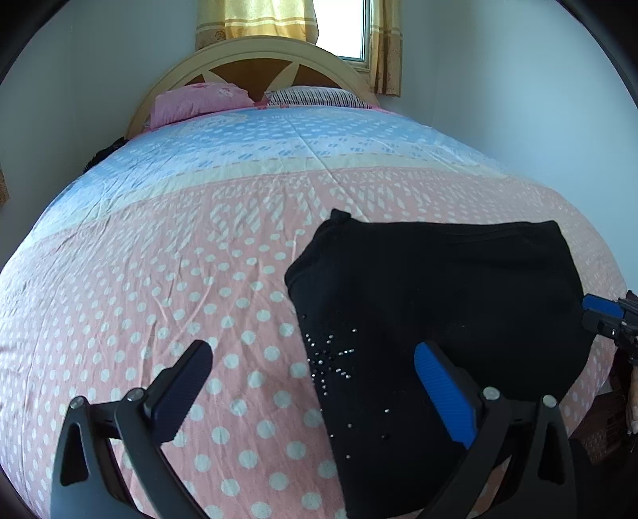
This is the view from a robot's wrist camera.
Please compare pixel (425,415) and pixel (151,194) and say which is nearer to the camera.
Pixel (425,415) sits closer.

If I'm looking through this camera, how far away is pixel (277,370)?
Pixel (277,370) sits about 13.3 centimetres away.

What is the distance between the camera and pixel (175,220)?
Looks like 25.7 centimetres.

For this image, determine the depth of pixel (405,382).
That's 10.6 centimetres.

the depth at pixel (319,181)?
Depth: 32.8 centimetres.

I'd like to know the distance between pixel (151,194) and pixel (319,181).
26.9 centimetres or so.

Could you estimate how far pixel (357,123) is from the camera?
I'd say 73.5 centimetres.

